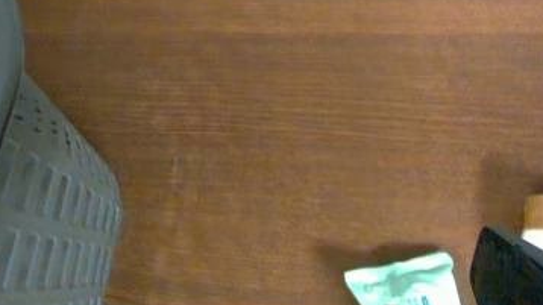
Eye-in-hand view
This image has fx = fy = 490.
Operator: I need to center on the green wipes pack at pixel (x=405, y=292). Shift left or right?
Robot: right
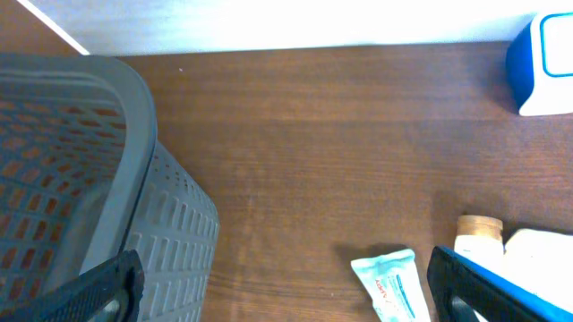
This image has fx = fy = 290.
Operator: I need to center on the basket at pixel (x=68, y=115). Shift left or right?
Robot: left
